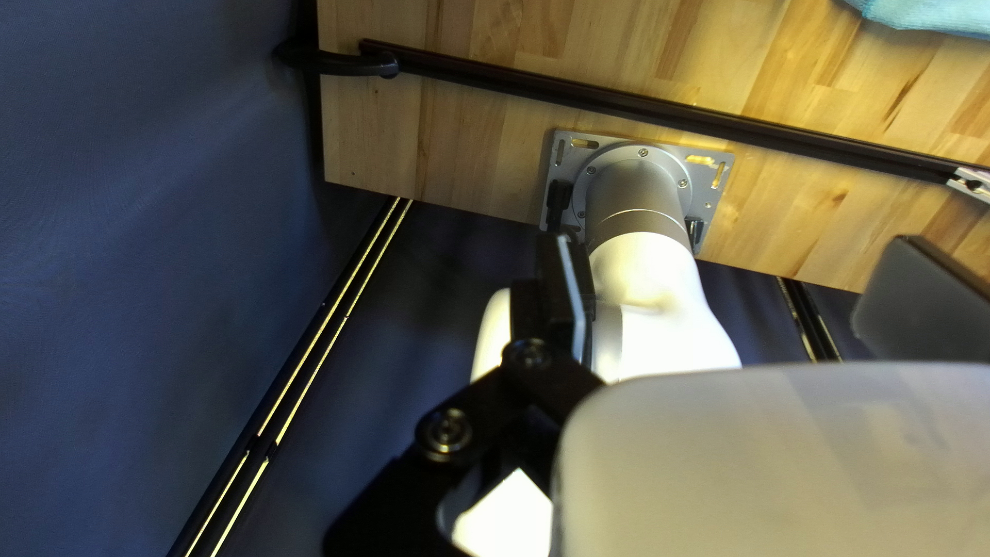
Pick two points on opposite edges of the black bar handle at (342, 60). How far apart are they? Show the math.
Actual size: about 11.9 cm
Opposite edges: (274, 51), (399, 69)
Apparent size = sqrt((399 - 274)^2 + (69 - 51)^2) = 126 px
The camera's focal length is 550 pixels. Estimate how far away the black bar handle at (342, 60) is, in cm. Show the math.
Distance = focal length * actual size / apparent size = 550 * 11.9 / 126 = 51.9 cm
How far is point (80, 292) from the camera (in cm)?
35.3
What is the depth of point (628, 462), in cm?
6.8
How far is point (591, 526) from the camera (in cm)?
6.2
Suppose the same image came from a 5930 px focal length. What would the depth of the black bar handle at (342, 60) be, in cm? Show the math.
Distance = focal length * actual size / apparent size = 5930 * 11.9 / 126 = 560.1 cm
